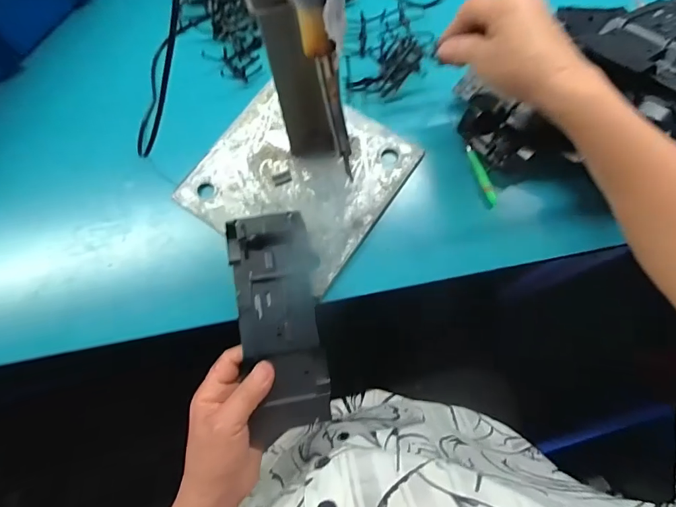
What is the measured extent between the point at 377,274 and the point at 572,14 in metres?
0.364

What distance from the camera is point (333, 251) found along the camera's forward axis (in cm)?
42.8

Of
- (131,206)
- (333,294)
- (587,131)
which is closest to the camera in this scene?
(587,131)

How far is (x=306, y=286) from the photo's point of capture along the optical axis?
1.332 feet

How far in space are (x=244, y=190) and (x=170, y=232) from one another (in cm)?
8.9

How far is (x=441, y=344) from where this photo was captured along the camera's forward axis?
2.246 feet

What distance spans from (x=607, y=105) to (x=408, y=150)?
19.6cm

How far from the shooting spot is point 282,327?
390mm

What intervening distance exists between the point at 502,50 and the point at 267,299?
28.4 cm

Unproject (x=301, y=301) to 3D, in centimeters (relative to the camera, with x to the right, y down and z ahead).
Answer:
(-3.4, 4.5, 39.9)

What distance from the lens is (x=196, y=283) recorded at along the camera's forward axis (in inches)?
18.18

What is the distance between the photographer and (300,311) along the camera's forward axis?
1.299 feet

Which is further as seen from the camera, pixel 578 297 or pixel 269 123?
pixel 578 297

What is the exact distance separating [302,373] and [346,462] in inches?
4.51

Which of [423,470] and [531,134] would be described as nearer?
[423,470]

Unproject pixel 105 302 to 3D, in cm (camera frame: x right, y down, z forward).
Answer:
(-23.3, 4.9, 43.1)

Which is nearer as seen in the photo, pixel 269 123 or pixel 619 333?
pixel 269 123

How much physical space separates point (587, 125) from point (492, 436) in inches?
12.21

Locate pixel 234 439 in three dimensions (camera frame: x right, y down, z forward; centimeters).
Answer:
(-8.2, 14.9, 34.2)

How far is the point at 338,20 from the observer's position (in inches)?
10.88

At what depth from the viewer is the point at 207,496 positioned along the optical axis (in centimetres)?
33.8

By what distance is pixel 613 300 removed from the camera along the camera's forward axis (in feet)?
1.952

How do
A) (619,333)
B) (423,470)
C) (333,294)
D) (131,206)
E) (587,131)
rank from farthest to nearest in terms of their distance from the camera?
(619,333) > (131,206) > (333,294) > (587,131) > (423,470)
